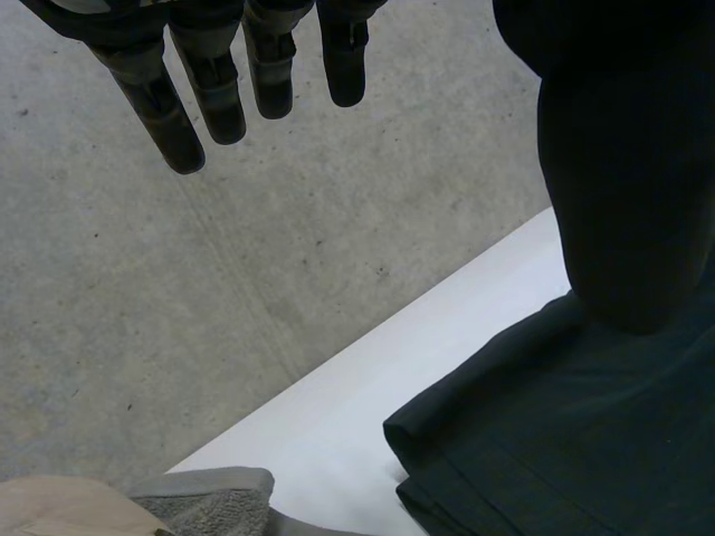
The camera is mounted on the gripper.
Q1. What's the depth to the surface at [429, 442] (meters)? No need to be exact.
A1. 0.30 m

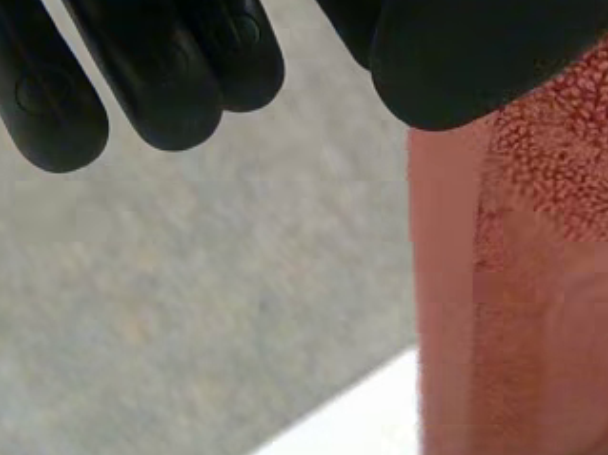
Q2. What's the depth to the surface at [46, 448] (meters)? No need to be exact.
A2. 0.63 m

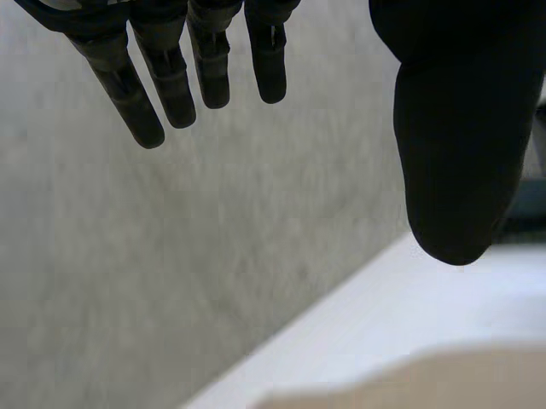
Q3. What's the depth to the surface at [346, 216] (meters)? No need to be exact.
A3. 0.80 m

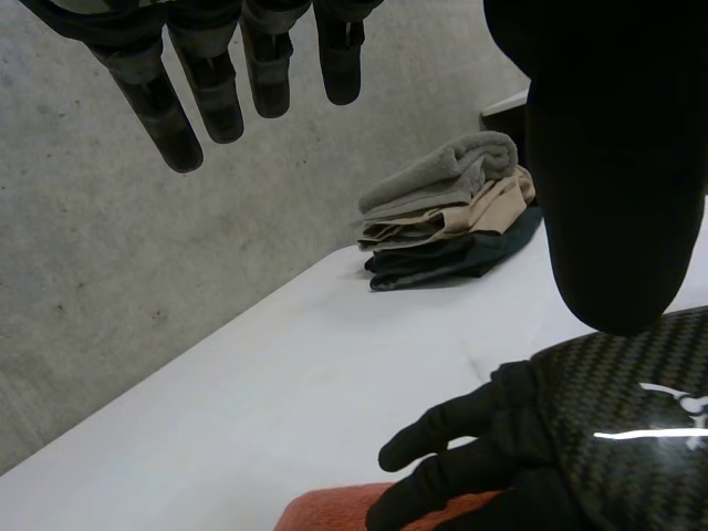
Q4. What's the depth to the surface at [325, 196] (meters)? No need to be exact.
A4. 0.99 m

